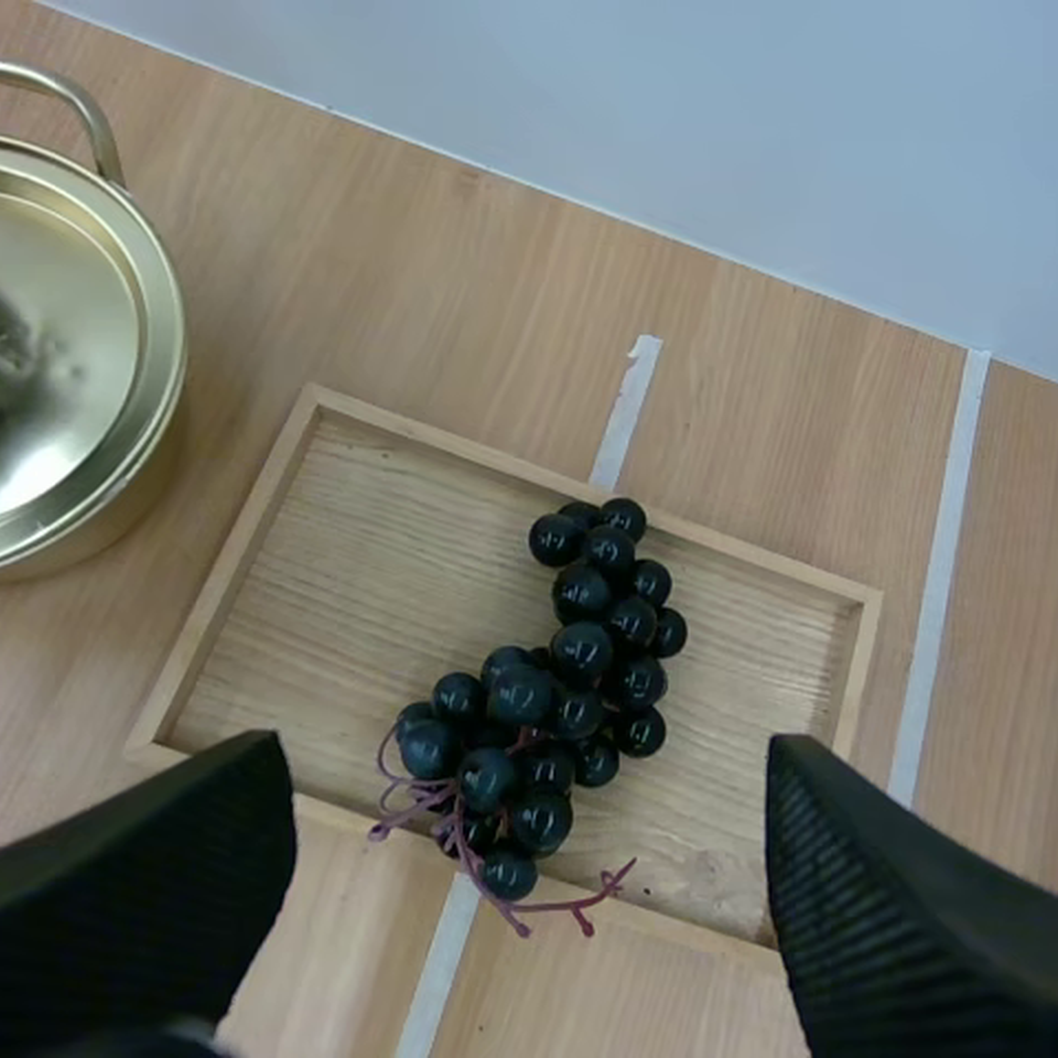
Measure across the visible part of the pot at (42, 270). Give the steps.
True span: about 17.8 cm
Edges: (49, 73), (49, 571)
Apparent span = 571 - 73 = 498 px
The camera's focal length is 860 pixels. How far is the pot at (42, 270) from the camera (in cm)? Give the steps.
Distance from the camera = focal length * true span / apparent span = 860 * 17.8 / 498 = 30.7 cm
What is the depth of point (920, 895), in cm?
7.1
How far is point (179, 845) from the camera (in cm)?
8.9
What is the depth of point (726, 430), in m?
0.41
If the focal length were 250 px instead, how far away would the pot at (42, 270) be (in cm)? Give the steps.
Distance from the camera = focal length * true span / apparent span = 250 * 17.8 / 498 = 8.9 cm
